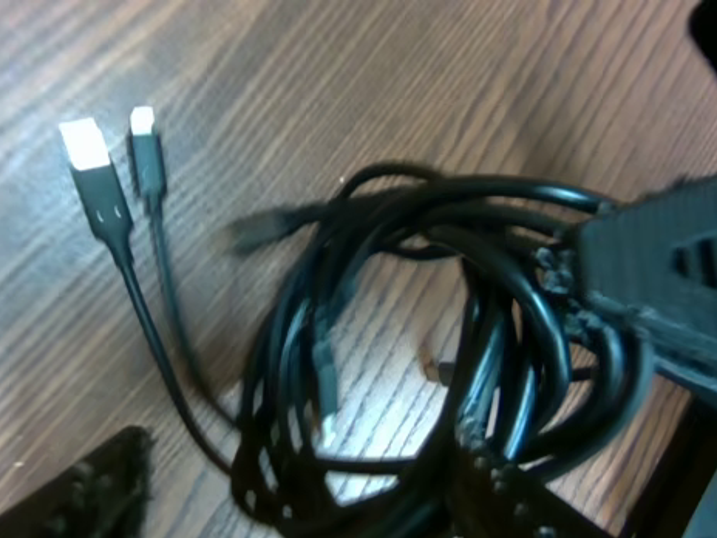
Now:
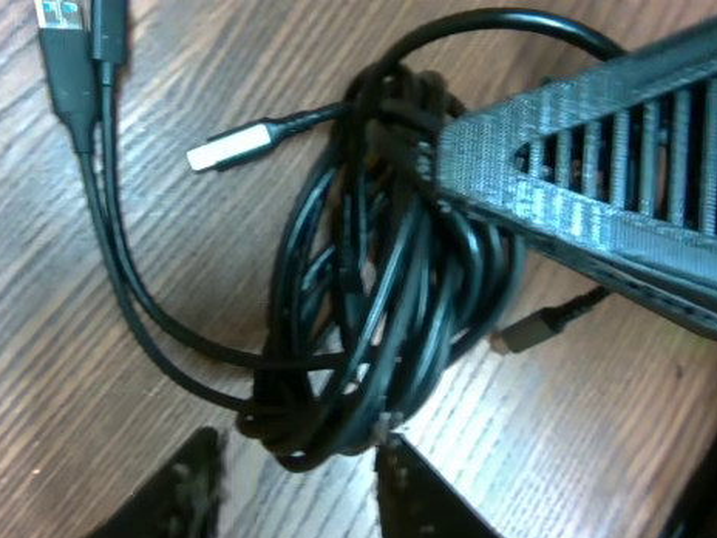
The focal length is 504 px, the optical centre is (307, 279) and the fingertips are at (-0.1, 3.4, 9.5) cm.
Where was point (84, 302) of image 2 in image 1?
[73, 302]
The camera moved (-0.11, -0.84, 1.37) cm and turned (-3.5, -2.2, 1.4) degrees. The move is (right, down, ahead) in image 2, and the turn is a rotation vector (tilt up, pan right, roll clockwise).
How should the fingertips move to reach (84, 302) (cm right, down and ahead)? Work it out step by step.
Same point in image 1: (73, 302)
Lens distortion: small
Corrected for the turn = (73, 302) rotated by (3.5, 2.2, -1.4) degrees = (97, 276)
Parallax in y = 276 - 302 = -26 px
Pixels from centre = 276 - 279 = -3 px
Depth = (focal length × move down - pixels from centre × move ahead) / parallax = (504 × (-0.84) - (-3) × 1.37) / (-26) = (-423.36 - (-4.11)) / (-26) = -419.25 / (-26) = 16.1 cm
Right of the camera = (x - centre x) × depth / focal length = (84 - 307) × 16.1 / 504 = -7.1 cm
Down from the camera = (y - centre y) × depth / focal length = (302 - 279) × 16.1 / 504 = 0.7 cm
From the fingertips = (right, down, depth) - fingertips = (-7.1, 0.7, 16.1) - (-0.1, 3.4, 9.5) = (-7.0, -2.7, 6.6) cm
Is that point where the fingertips would close? no
